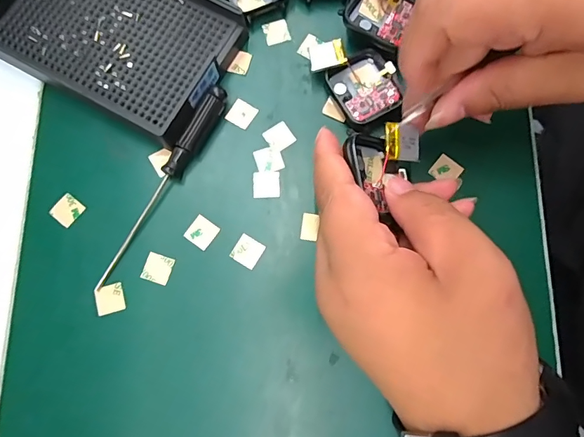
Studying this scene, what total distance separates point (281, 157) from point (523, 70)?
0.424ft

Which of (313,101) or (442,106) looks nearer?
(442,106)

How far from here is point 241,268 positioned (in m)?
0.234

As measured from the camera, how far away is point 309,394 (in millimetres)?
220

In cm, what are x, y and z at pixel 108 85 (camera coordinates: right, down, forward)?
(-10.7, -7.8, 24.2)

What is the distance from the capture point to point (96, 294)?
0.759 feet

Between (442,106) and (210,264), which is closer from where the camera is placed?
(442,106)

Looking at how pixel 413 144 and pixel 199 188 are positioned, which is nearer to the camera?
pixel 413 144

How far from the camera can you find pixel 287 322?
0.228m

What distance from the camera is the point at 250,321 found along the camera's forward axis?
0.228m

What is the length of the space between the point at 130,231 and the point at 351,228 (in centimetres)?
13.9

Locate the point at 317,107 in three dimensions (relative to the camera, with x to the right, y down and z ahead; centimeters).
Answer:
(1.6, -6.8, 25.2)

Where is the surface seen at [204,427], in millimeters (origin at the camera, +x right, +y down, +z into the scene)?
(-46, 110, 219)

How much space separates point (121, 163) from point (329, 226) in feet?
0.468

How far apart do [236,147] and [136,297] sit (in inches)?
4.06

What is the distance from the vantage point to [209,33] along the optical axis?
24.8 centimetres

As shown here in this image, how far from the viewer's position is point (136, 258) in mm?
237

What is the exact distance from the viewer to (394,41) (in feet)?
0.791

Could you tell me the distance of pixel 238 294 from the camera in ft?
0.757

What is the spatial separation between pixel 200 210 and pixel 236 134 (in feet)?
0.167

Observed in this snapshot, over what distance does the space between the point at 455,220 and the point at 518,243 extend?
0.090 metres
